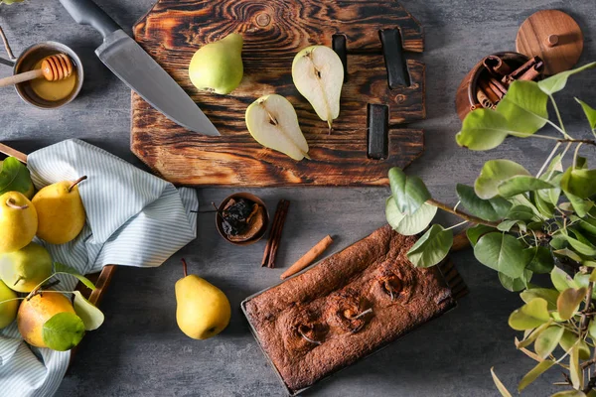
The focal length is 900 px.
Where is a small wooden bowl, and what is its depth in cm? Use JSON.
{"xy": [472, 80], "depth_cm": 106.8}
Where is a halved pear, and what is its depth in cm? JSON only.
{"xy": [320, 79], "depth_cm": 107.4}
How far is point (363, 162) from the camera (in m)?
1.10
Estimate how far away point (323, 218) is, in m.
1.13
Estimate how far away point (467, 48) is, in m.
1.13
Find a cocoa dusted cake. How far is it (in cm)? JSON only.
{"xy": [346, 307], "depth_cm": 105.1}
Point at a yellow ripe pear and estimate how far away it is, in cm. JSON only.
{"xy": [201, 307], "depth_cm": 106.4}
